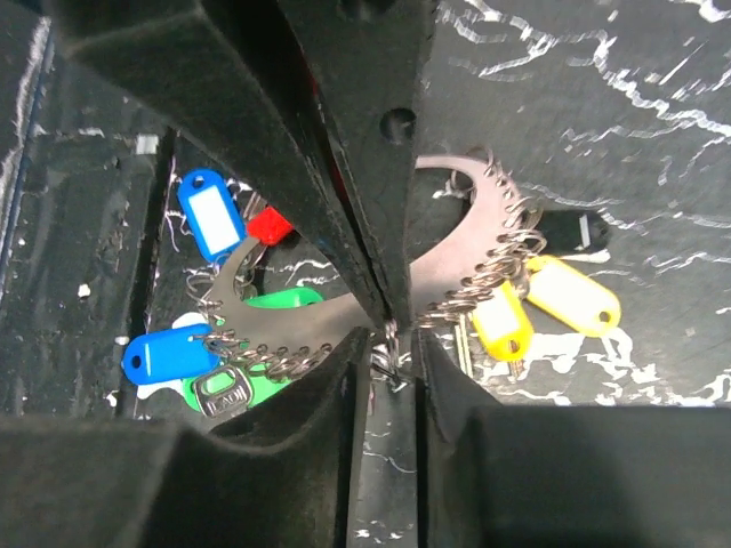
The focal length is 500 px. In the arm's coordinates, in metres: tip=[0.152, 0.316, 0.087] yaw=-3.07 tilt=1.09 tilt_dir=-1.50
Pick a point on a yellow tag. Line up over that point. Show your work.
Yellow tag: at (565, 293)
Where the gripper would land: (394, 354)
Gap right in the picture: about 0.076 m
Gap up in the picture: about 0.025 m
Picture right, in the arm's axes = (cos(yaw), sin(yaw)) = (cos(-3.07), sin(-3.07)) = (-0.997, -0.072)
Picture up, in the arm's axes = (-sin(yaw), cos(yaw)) = (0.072, -0.997)
Move = gap right * picture right + gap up * picture up = 0.076 * (-0.997, -0.072) + 0.025 * (0.072, -0.997) = (-0.074, -0.030) m
Goal = tip + move = (0.152, 0.316) + (-0.074, -0.030) = (0.078, 0.286) m
Length of the move = sqrt((-0.074)^2 + (-0.030)^2) = 0.080 m
Lined up to begin with (within 0.02 m)? 0.080 >= 0.02, so no
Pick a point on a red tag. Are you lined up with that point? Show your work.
Red tag: at (266, 227)
Where the gripper would land: (394, 354)
Gap right in the picture: about -0.055 m
Gap up in the picture: about 0.054 m
Picture right, in the arm's axes = (cos(yaw), sin(yaw)) = (cos(-3.07), sin(-3.07)) = (-0.997, -0.072)
Picture up, in the arm's axes = (-sin(yaw), cos(yaw)) = (0.072, -0.997)
Move = gap right * picture right + gap up * picture up = -0.055 * (-0.997, -0.072) + 0.054 * (0.072, -0.997) = (0.059, -0.050) m
Goal = tip + move = (0.152, 0.316) + (0.059, -0.050) = (0.211, 0.266) m
Length of the move = sqrt(0.059^2 + (-0.050)^2) = 0.077 m
Lined up (within 0.02 m)? 0.077 >= 0.02, so no
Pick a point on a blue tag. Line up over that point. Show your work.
Blue tag: at (166, 356)
Where the gripper would land: (394, 354)
Gap right in the picture: about -0.096 m
Gap up in the picture: about -0.001 m
Picture right, in the arm's axes = (cos(yaw), sin(yaw)) = (cos(-3.07), sin(-3.07)) = (-0.997, -0.072)
Picture up, in the arm's axes = (-sin(yaw), cos(yaw)) = (0.072, -0.997)
Move = gap right * picture right + gap up * picture up = -0.096 * (-0.997, -0.072) + (-0.001) * (0.072, -0.997) = (0.096, 0.008) m
Goal = tip + move = (0.152, 0.316) + (0.096, 0.008) = (0.248, 0.324) m
Length of the move = sqrt(0.096^2 + 0.008^2) = 0.096 m
Lined up to begin with (within 0.02 m)? 0.096 >= 0.02, so no
